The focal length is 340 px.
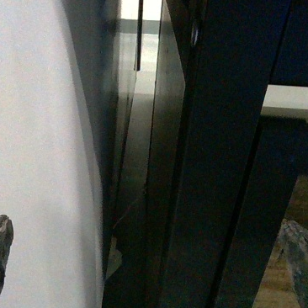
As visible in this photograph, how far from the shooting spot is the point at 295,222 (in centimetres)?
9.9

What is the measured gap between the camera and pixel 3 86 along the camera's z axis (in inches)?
6.14

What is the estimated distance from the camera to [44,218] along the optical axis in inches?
7.79

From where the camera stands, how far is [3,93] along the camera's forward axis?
0.157 metres

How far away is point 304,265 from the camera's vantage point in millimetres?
93

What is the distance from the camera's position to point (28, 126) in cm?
17.2

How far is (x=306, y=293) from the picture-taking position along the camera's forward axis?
93 mm

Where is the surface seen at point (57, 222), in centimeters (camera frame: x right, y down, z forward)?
(-6.1, 4.3, 20.5)

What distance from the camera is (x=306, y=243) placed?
9.3cm

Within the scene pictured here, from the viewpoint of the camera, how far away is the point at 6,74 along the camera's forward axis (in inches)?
6.09
